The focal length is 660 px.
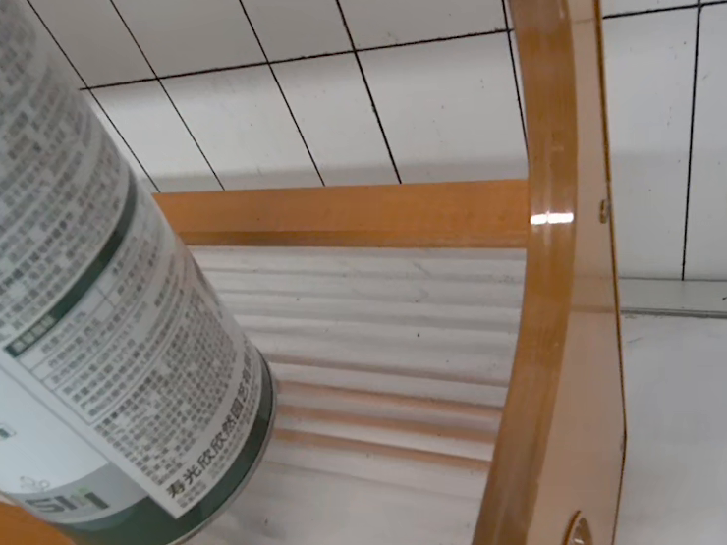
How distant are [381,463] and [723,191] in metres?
0.217

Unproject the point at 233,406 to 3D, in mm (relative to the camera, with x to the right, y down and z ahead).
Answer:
(-33, 32, 166)

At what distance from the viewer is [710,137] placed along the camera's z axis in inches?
12.44

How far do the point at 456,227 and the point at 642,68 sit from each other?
165 mm

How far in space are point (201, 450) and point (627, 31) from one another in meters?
0.250

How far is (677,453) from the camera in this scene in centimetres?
29.7

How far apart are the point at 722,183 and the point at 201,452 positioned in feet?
0.939

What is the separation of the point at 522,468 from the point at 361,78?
280 millimetres

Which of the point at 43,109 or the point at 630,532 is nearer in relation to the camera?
the point at 43,109

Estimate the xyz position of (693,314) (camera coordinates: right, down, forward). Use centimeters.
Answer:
(18.4, 2.3, 36.1)

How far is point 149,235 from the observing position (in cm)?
14.7

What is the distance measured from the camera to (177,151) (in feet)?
1.522

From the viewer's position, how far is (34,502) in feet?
0.493

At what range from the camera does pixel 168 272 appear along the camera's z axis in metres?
0.149

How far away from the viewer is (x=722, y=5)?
0.910 feet

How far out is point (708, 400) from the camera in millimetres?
308

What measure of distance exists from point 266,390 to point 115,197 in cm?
6.8

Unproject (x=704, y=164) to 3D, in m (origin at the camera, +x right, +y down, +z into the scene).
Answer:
(0.167, -0.047, 0.326)

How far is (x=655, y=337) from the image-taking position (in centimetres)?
34.0
